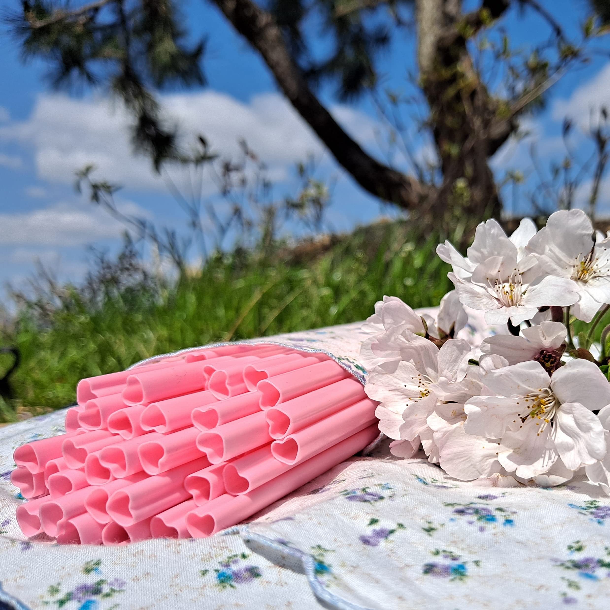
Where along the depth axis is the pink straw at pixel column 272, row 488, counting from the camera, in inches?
10.1 inches

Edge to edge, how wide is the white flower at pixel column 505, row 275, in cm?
3.9 centimetres

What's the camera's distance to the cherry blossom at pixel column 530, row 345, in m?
0.239 metres

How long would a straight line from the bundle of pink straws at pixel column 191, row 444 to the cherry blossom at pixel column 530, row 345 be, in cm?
9.8 centimetres

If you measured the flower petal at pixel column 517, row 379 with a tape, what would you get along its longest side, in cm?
1.7 centimetres

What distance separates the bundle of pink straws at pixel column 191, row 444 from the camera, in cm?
25.5 centimetres

